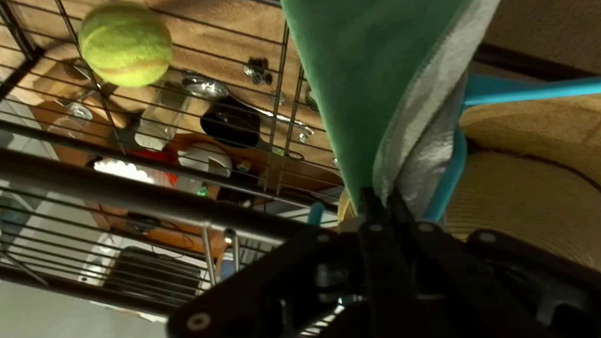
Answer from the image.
Operator: Is the point at (432, 157) less than 7 cm from the camera? Return a boolean.
Robot: False
Operator: Which of the point at (494, 213) or the point at (91, 118) is the shorter distance from the camera?
Robot: The point at (494, 213).
Operator: Next: the point at (579, 58) or the point at (70, 129), which is closer to the camera?
Robot: The point at (579, 58).
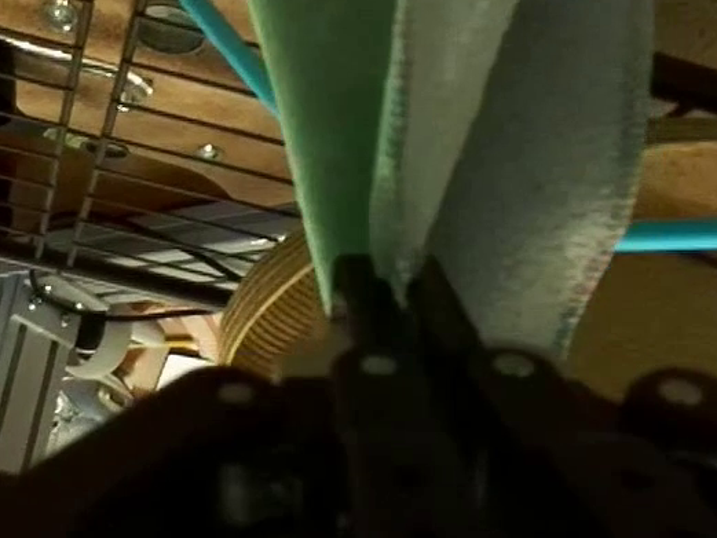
Operator: Is the point at (523, 193) less than 30 cm from the camera? Return a boolean.
Robot: True
Operator: Which of the point at (344, 270) or the point at (438, 405) is the shorter distance from the camera?
Robot: The point at (438, 405).
Operator: Next: the point at (679, 303) or the point at (286, 479), which is closer to the camera?
Robot: The point at (286, 479).
